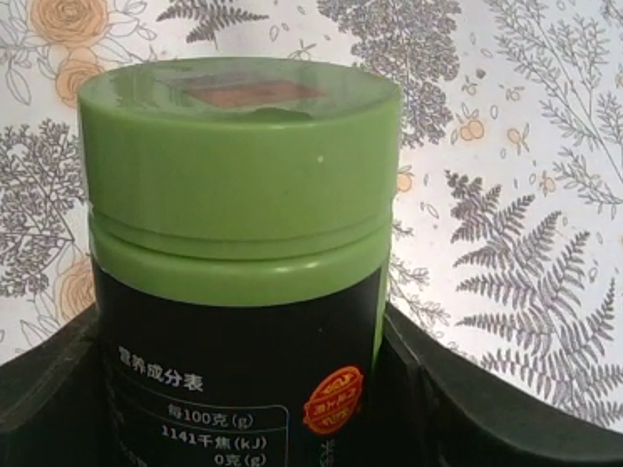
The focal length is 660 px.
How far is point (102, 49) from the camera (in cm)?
33.1
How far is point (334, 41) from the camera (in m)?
0.364
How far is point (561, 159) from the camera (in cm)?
37.5
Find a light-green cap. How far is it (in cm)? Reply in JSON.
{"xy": [221, 156], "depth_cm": 8.0}
